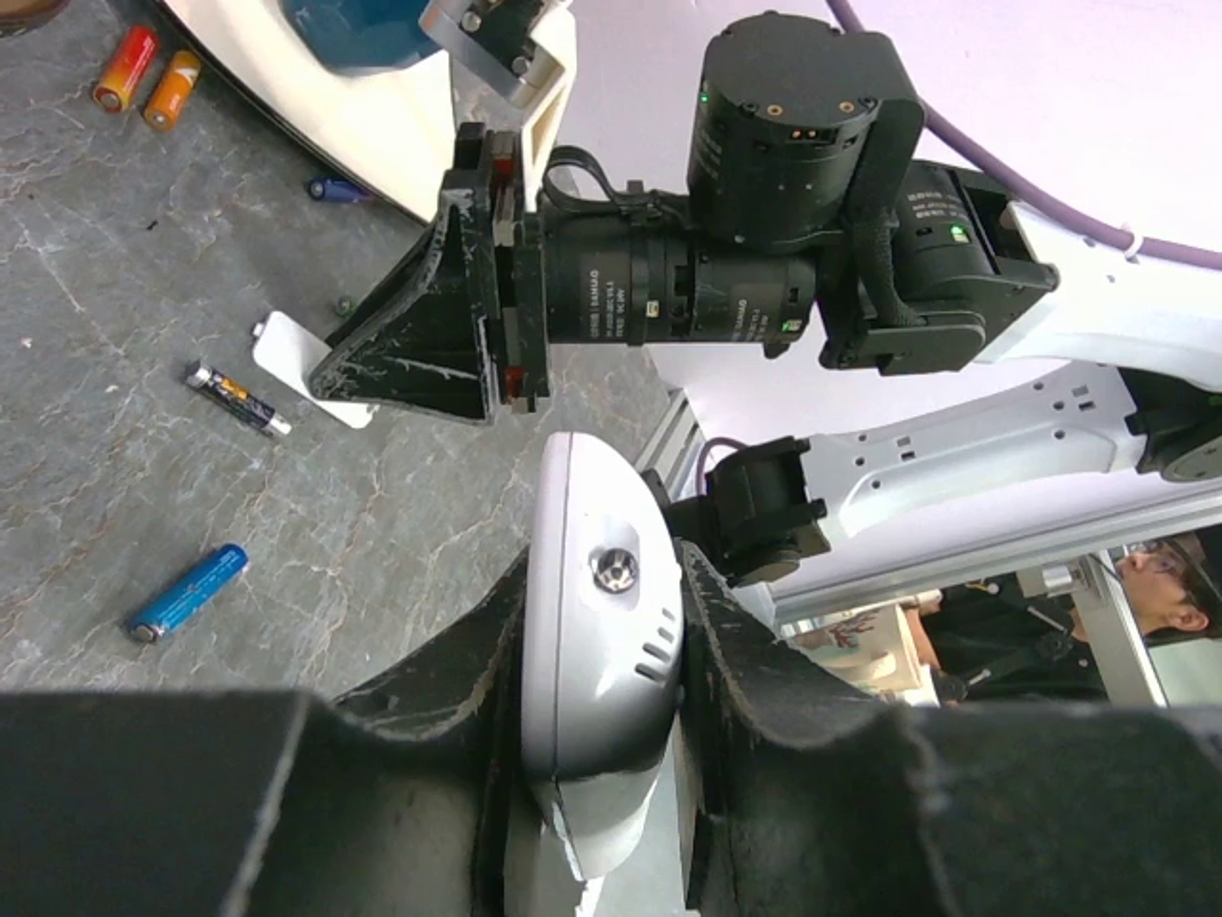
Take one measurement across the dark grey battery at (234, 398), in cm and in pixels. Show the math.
Real size ≈ 4.3 cm
Endpoints: (190, 369), (287, 433)
Apparent size = √((287 - 190)² + (433 - 369)²) = 116 px
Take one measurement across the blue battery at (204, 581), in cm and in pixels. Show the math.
Real size ≈ 4.2 cm
Endpoints: (136, 638), (242, 551)
Apparent size = √((242 - 136)² + (638 - 551)²) = 137 px
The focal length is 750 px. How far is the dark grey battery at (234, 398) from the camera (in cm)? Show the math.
Distance from the camera = focal length × real size / apparent size = 750 × 4.3 / 116 = 27.8 cm
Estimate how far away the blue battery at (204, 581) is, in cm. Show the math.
Distance from the camera = focal length × real size / apparent size = 750 × 4.2 / 137 = 23.0 cm
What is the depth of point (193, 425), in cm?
26.8
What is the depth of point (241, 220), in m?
0.320
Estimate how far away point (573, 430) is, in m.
0.562
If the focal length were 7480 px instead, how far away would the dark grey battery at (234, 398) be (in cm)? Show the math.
Distance from the camera = focal length × real size / apparent size = 7480 × 4.3 / 116 = 277.3 cm
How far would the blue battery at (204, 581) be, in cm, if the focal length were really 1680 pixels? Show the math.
Distance from the camera = focal length × real size / apparent size = 1680 × 4.2 / 137 = 51.5 cm
